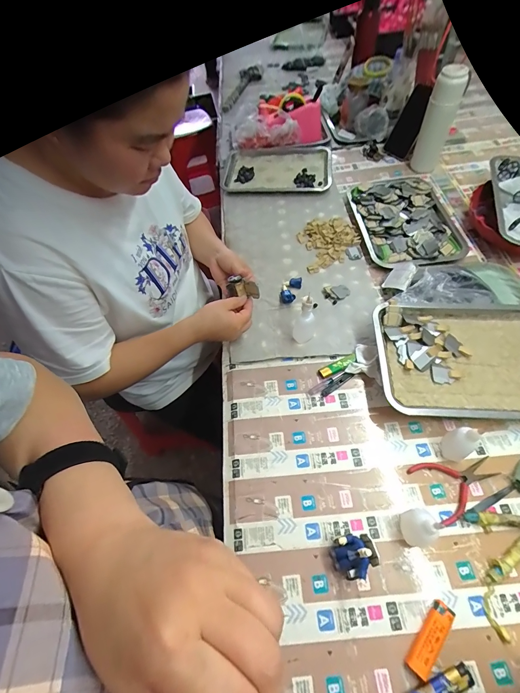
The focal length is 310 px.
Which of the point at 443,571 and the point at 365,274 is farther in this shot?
the point at 365,274

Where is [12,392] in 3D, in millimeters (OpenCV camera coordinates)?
(-181, 34, 230)

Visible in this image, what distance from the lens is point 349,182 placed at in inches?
33.86

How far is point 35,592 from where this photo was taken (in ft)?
0.532

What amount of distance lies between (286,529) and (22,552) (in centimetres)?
35.1

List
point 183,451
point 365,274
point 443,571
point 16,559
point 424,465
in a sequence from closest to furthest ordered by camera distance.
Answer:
point 16,559, point 443,571, point 424,465, point 365,274, point 183,451

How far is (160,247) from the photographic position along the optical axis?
1.953 feet

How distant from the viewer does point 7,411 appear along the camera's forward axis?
0.763ft

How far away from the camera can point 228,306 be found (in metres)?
0.561

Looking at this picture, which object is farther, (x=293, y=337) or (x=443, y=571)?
(x=293, y=337)

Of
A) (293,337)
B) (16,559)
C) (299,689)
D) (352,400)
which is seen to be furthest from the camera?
(293,337)

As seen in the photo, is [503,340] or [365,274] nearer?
[503,340]

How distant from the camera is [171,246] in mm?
618

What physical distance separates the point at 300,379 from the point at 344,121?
92.5 centimetres

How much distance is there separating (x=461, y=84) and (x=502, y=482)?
2.703 ft

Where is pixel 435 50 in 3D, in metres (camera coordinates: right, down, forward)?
(0.428, -0.723, 0.765)

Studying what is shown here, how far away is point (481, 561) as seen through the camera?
0.413m

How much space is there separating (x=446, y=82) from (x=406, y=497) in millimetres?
876

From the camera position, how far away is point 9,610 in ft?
0.502

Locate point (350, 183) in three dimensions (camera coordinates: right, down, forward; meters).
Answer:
(0.245, -0.442, 0.852)

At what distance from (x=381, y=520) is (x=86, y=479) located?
0.401 meters

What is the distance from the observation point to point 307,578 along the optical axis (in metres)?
0.413

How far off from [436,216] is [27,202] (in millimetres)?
801
